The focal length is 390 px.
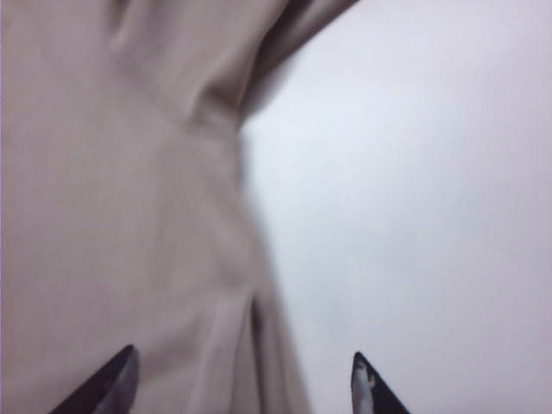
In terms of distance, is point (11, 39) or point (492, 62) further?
point (11, 39)

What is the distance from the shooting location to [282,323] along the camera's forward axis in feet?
0.560

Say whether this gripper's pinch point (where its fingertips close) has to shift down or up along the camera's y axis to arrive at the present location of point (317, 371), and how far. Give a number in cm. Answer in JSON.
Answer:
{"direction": "down", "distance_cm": 3.1}

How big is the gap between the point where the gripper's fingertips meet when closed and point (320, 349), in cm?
7.4

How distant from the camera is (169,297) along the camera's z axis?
198 mm

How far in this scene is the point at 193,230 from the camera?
198 mm

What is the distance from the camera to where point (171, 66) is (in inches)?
8.34

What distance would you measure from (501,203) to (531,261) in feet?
0.073

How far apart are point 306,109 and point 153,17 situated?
0.111m

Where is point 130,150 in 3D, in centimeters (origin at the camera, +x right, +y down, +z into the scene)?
(-8.4, -3.1, 22.0)

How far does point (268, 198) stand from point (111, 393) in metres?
0.114

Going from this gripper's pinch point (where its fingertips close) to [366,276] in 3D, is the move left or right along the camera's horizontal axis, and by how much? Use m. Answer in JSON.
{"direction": "right", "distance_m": 0.043}

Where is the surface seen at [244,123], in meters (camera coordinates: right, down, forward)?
(-0.018, -0.041, 0.194)

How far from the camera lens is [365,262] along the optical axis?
0.521ft

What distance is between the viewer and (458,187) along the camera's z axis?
5.81 inches

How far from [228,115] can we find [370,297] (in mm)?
111

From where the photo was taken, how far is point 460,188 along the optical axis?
0.147 meters

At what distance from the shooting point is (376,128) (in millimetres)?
165

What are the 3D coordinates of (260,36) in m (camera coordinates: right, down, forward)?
(-0.010, -0.083, 0.193)

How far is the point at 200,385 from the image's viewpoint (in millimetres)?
182

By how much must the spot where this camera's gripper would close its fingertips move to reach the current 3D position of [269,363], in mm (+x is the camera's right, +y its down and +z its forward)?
(4, 31, 75)

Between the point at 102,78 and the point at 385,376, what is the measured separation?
22.1 cm

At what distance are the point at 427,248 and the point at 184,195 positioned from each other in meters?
0.120

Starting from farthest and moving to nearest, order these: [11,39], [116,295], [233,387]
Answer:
[11,39]
[116,295]
[233,387]

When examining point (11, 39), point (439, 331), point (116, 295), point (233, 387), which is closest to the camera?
point (439, 331)

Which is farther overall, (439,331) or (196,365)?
(196,365)

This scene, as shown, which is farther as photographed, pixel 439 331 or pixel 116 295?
pixel 116 295
